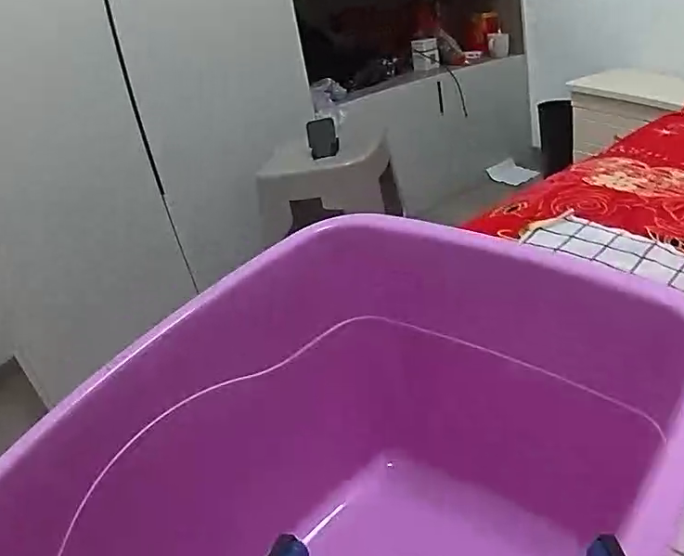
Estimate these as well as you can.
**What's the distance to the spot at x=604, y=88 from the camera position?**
That's 157.0 cm.

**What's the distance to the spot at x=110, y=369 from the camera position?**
That's 27.4 cm.

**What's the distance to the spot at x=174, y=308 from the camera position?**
That's 155.8 cm.

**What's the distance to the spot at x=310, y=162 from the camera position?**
That's 132.8 cm.

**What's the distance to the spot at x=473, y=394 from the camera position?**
That's 33.2 cm.

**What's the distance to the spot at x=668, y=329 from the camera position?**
That's 21.8 cm.

